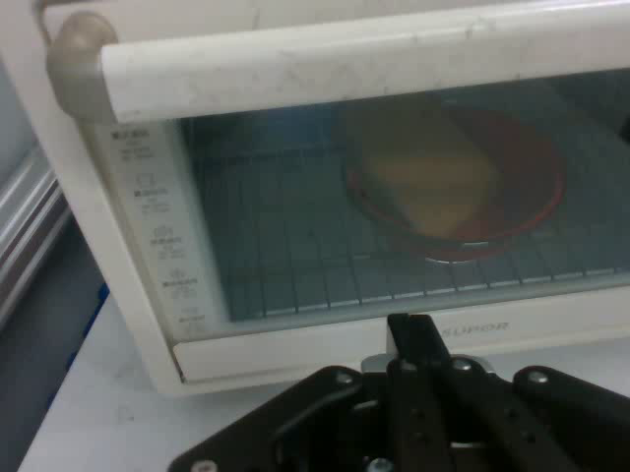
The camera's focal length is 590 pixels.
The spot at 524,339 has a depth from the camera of 40.9 cm.
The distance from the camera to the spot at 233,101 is 19.3 cm.
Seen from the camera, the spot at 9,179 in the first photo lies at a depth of 60.4 cm.
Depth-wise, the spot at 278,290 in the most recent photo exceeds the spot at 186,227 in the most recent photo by 6.5 cm.
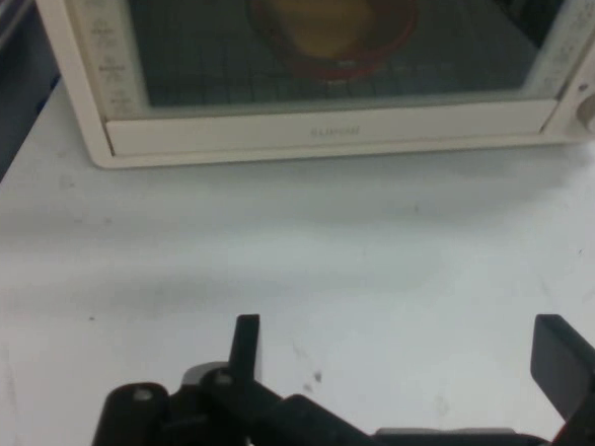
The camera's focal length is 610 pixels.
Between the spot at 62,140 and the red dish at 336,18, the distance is 29.2 cm.
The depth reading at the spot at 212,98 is 50.8 cm.
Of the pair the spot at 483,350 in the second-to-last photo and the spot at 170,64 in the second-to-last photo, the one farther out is the spot at 483,350 in the second-to-last photo.
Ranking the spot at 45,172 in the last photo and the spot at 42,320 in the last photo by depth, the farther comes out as the spot at 45,172 in the last photo.
